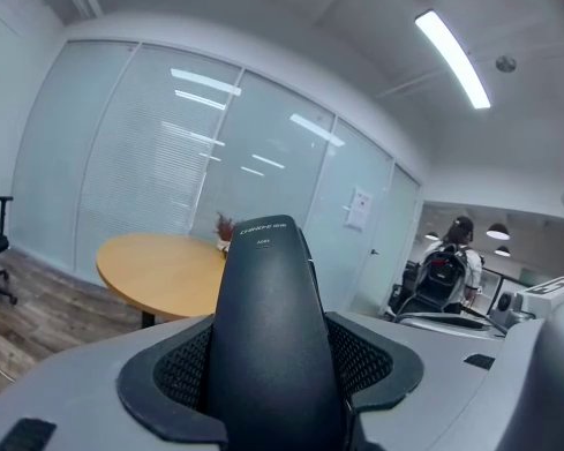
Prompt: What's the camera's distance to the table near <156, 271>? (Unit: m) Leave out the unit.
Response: 0.57

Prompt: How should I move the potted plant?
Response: Hold it by the pot and keep it upright so the stems aren't damaged.

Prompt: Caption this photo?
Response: A wide-angle view of an office with frosted glass walls, seen from behind a dark gripper.

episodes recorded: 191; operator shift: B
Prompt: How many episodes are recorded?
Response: 191 episodes

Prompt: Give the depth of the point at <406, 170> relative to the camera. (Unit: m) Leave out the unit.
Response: 2.28

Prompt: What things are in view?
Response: A round wooden table, a potted plant, glass panels with blinds, a door, ceiling lights, part of a chair, and a person with a backpack.

